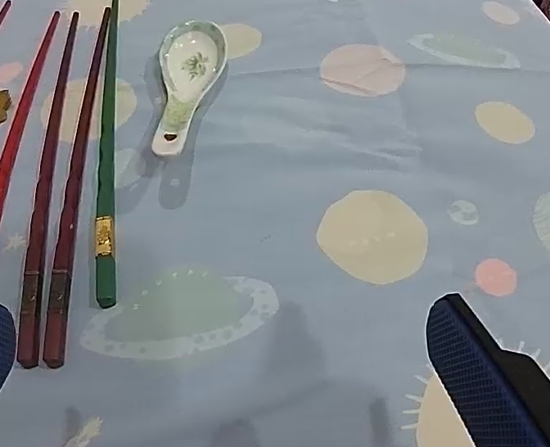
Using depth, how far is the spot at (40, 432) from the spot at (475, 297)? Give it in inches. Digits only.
6.9
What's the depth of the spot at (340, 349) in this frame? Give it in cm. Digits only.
18.3
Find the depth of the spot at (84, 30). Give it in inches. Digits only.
11.5
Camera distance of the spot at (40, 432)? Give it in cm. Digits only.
15.8
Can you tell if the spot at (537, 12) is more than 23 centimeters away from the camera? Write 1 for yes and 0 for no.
1
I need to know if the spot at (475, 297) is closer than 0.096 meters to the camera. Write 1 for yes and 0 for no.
0
